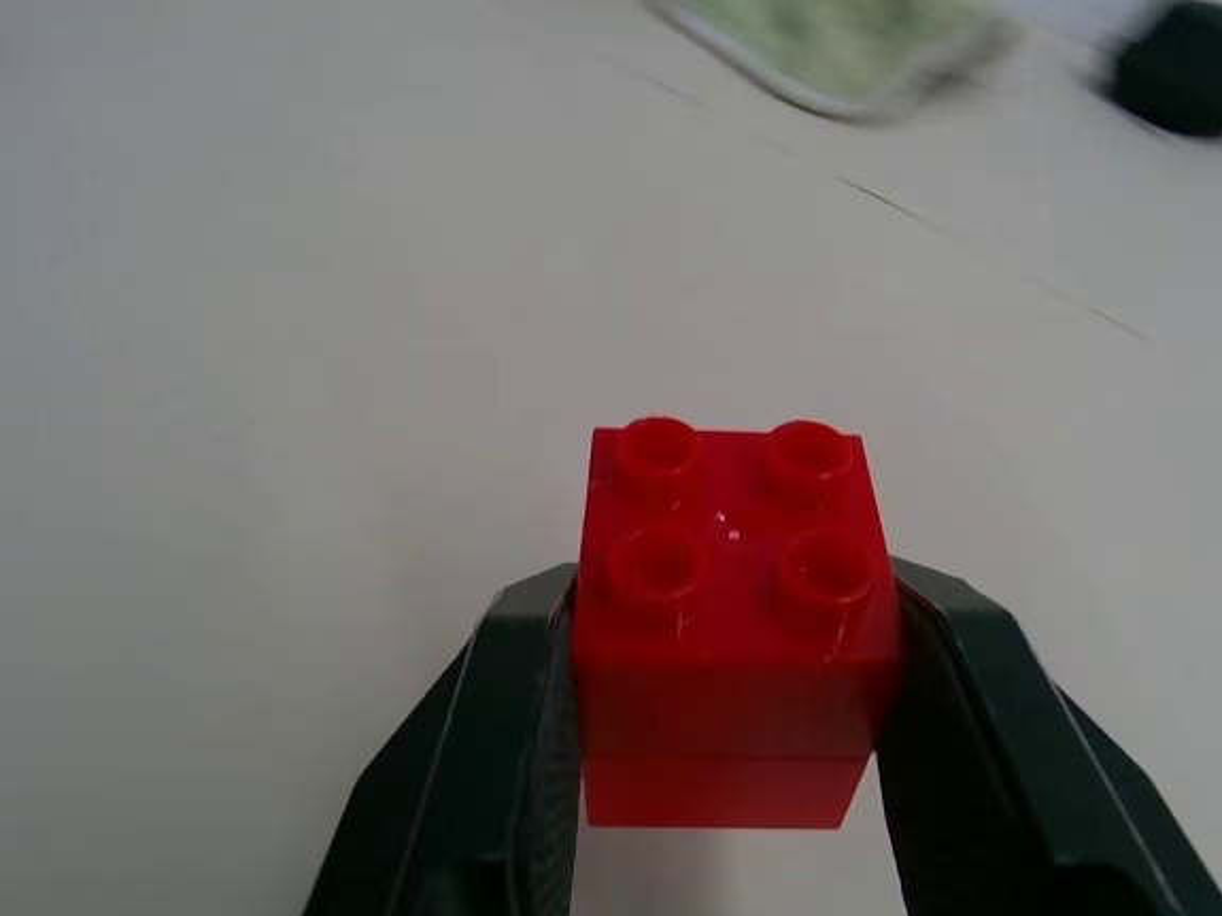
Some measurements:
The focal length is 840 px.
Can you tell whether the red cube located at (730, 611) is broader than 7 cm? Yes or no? no
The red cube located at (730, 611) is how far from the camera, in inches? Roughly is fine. Close to 3 in.
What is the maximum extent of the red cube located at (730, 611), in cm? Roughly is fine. Best guess, 4 cm.
